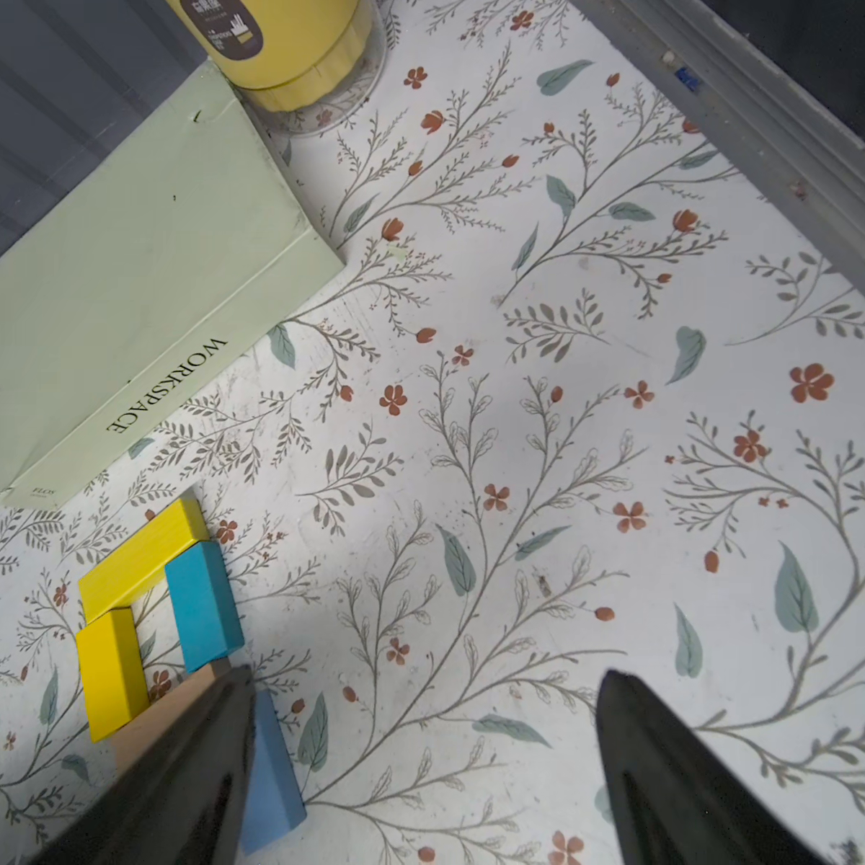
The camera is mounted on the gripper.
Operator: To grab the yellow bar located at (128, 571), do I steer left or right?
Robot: left
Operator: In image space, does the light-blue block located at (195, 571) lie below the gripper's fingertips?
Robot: no
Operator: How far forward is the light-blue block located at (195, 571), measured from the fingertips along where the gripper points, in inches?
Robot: about 6.0 inches
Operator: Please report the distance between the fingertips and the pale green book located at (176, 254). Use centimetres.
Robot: about 31.1 centimetres
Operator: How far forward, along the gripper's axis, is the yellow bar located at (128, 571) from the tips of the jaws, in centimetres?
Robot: about 16.5 centimetres
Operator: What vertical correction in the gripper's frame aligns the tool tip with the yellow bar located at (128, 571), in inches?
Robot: 4.7 inches down
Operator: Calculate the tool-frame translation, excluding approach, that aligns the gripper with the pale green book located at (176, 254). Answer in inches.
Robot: 6.5 inches to the left, 1.6 inches up
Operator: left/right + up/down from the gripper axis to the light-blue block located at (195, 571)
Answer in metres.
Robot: 0.138 metres to the left, 0.108 metres down
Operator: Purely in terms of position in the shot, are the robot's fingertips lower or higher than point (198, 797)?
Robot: higher
